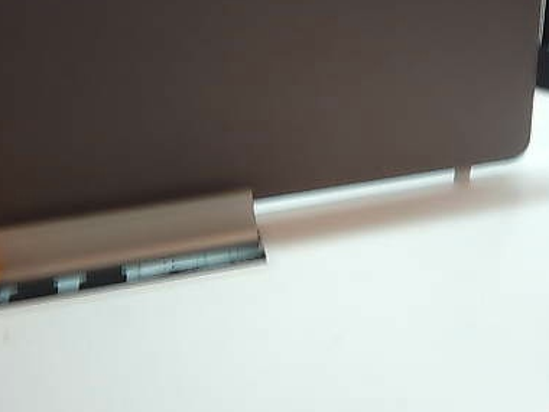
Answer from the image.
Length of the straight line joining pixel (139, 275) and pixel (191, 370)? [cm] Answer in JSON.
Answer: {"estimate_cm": 21.1}
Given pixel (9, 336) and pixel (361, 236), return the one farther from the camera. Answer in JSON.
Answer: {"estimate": "pixel (361, 236)"}
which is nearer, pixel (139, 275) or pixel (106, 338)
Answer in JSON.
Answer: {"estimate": "pixel (106, 338)"}
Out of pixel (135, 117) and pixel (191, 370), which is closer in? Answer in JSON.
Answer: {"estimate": "pixel (191, 370)"}
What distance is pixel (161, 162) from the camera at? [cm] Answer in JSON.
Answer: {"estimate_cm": 86.4}
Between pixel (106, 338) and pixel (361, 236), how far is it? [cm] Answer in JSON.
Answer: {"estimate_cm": 33.4}
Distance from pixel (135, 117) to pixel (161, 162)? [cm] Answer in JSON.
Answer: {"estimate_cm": 6.7}
